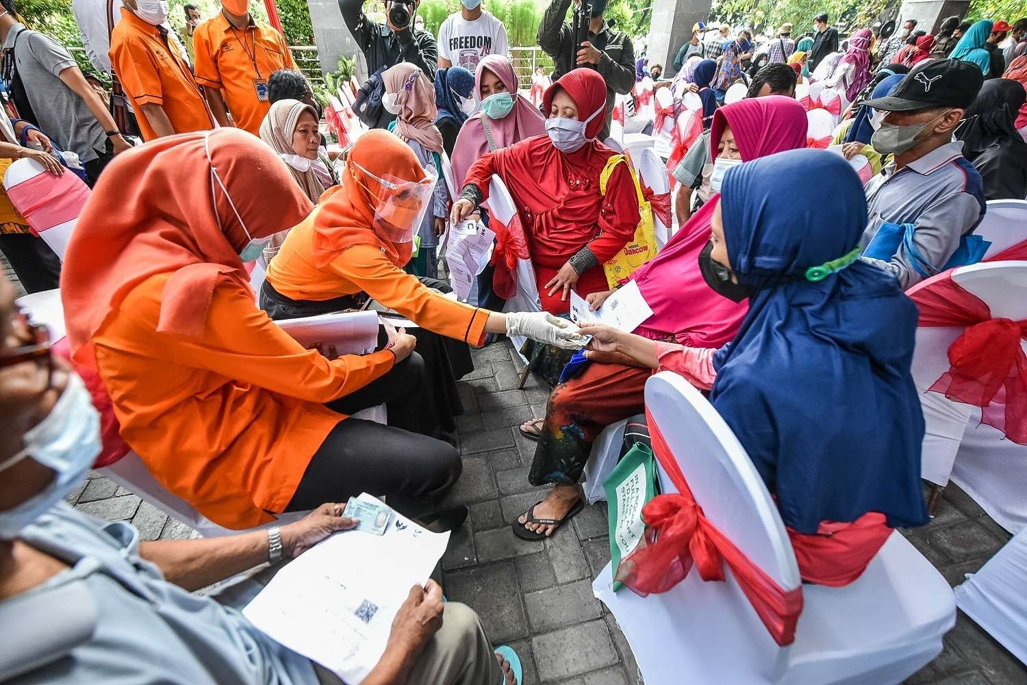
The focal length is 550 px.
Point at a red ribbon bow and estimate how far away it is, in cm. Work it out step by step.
Location: (702, 551)
Edge pixels: (646, 504), (794, 636)
Size in pixels = √((794 - 646)² + (636 - 504)²) = 198 px
Real size ≈ 30.3 cm
Depth = focal length × real size / size in pixels = 550 × 30.3 / 198 = 84.2 cm
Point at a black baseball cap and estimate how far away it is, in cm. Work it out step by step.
Location: (934, 87)
Edge pixels: (864, 104), (983, 74)
Size in pixels = √((983 - 864)² + (104 - 74)²) = 123 px
Real size ≈ 29.2 cm
Depth = focal length × real size / size in pixels = 550 × 29.2 / 123 = 130.6 cm
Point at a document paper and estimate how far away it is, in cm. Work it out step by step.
Location: (336, 330)
Edge pixels: (275, 322), (377, 332)
Size in pixels = √((377 - 275)² + (332 - 322)²) = 102 px
Real size ≈ 22.5 cm
Depth = focal length × real size / size in pixels = 550 × 22.5 / 102 = 121.3 cm
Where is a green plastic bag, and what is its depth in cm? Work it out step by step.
Location: (628, 502)
Edge pixels: (613, 590), (640, 443)
Size in pixels = √((640 - 613)² + (590 - 443)²) = 149 px
Real size ≈ 29.5 cm
Depth = focal length × real size / size in pixels = 550 × 29.5 / 149 = 108.9 cm
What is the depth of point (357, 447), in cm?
110.0
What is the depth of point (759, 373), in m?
0.81
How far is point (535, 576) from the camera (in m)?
1.27
